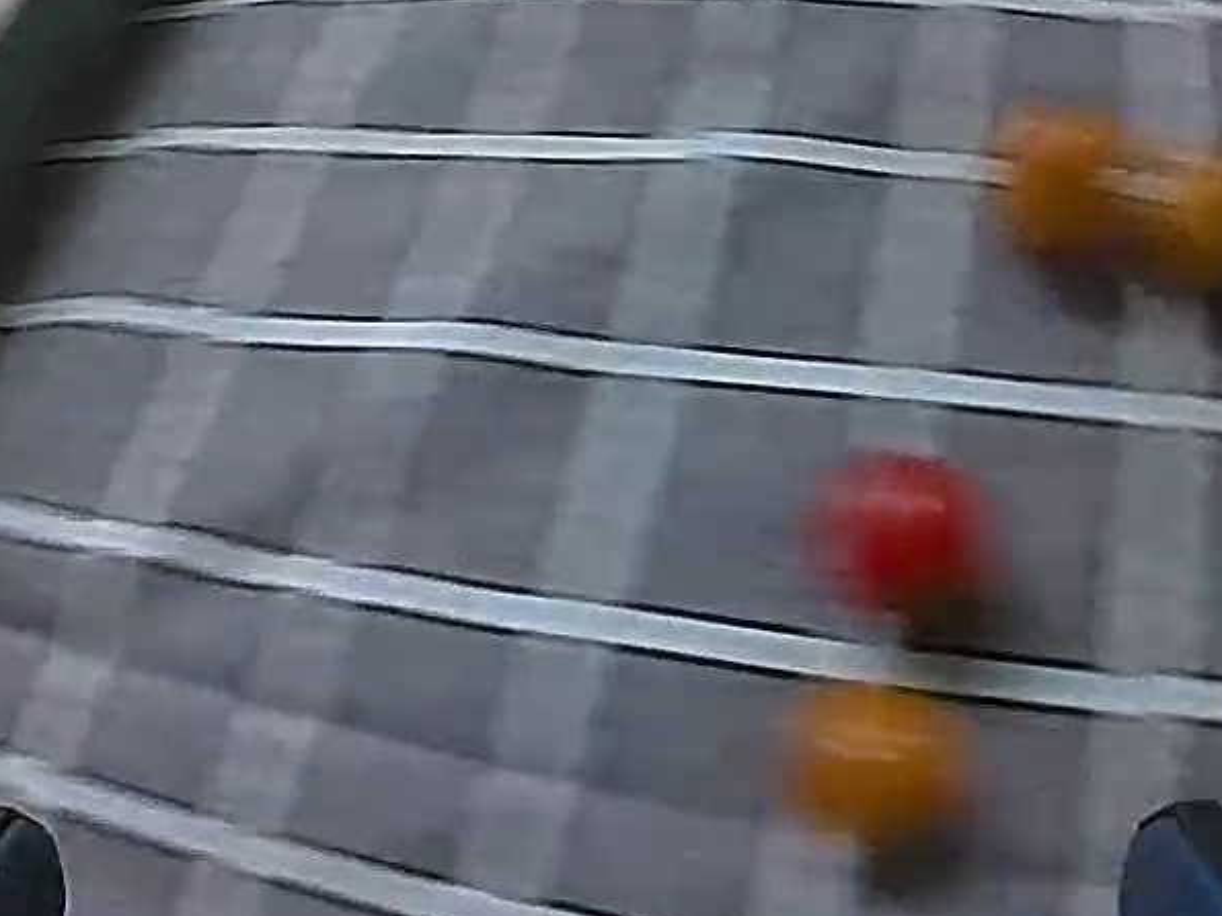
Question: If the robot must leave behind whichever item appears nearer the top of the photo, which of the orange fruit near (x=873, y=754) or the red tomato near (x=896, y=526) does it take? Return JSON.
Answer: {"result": "the orange fruit"}

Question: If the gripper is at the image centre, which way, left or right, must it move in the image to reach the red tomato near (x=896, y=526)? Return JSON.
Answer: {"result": "right"}

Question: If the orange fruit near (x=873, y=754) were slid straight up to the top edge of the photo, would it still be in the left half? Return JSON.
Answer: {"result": "no"}

